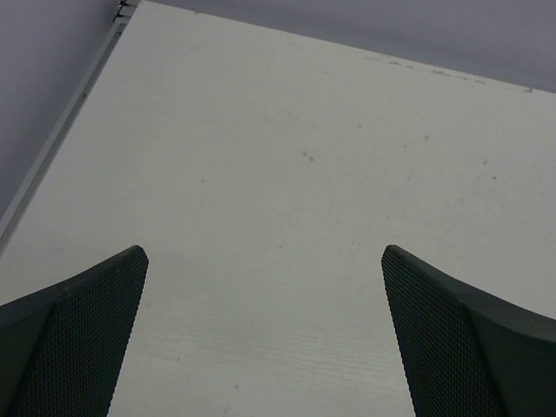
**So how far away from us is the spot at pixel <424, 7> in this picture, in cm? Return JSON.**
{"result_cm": 60.2}

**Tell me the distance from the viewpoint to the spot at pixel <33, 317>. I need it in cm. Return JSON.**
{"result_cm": 8.3}

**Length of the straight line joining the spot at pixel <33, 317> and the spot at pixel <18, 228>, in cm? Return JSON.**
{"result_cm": 40.7}

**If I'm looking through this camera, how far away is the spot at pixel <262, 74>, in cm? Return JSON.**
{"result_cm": 58.0}

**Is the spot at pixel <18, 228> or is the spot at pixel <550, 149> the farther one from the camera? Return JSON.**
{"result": "spot at pixel <550, 149>"}

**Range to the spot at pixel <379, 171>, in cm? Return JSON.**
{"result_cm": 52.2}

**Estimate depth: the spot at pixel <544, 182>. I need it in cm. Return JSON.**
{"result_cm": 55.1}

